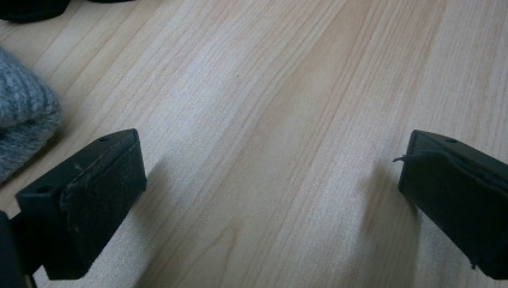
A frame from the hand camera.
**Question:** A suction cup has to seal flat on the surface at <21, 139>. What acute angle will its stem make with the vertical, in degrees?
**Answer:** 55°

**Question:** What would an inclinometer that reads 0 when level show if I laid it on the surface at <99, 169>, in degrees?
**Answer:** 78°

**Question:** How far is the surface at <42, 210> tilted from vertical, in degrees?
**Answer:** 48°

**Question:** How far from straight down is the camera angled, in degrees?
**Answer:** 23°

